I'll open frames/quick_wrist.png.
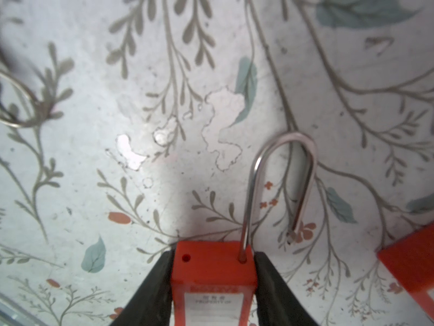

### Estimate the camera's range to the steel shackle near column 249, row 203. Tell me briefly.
3.4 in.

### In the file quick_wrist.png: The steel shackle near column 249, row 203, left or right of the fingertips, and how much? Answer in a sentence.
That's 0.7 in right.

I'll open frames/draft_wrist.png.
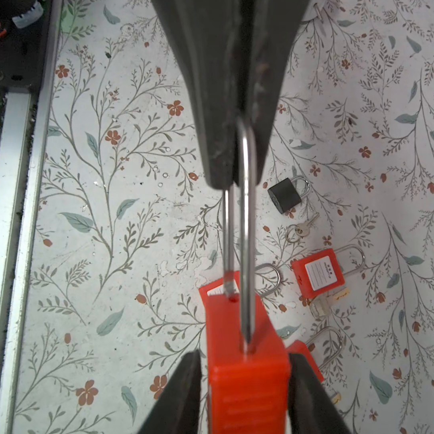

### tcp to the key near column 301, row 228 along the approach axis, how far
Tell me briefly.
The key near column 301, row 228: 8.3 in.

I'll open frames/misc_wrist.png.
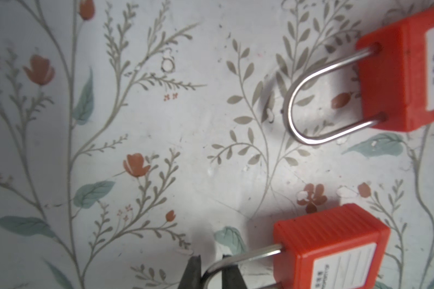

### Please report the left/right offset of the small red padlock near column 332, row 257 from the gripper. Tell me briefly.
2.1 in right.

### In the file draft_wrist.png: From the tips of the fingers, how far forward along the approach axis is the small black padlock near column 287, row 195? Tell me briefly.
8.8 in.

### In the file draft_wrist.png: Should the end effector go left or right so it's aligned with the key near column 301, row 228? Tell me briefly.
Hmm, right.

